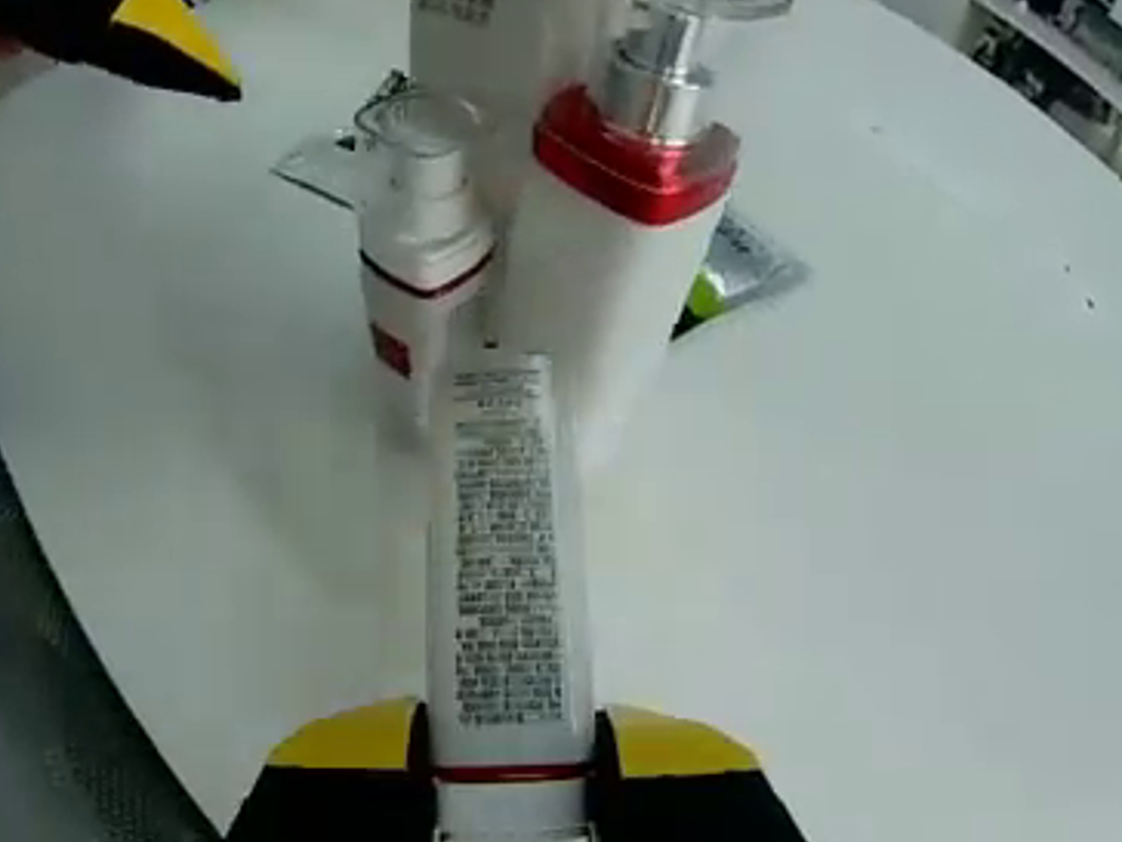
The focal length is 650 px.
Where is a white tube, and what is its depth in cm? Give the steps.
Pixel: (510, 698)
Opposite edges: (429, 670), (586, 668)
Size in the image = √((586 − 429)² + (670 − 668)²) = 157 px
Real size ≈ 2.7 cm
Depth = focal length × real size / size in the image = 650 × 2.7 / 157 = 11.2 cm
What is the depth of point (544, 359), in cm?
13.3
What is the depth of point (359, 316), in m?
0.256
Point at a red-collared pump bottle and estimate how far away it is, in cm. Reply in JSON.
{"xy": [621, 208], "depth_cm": 12.3}
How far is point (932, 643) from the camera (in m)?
0.203
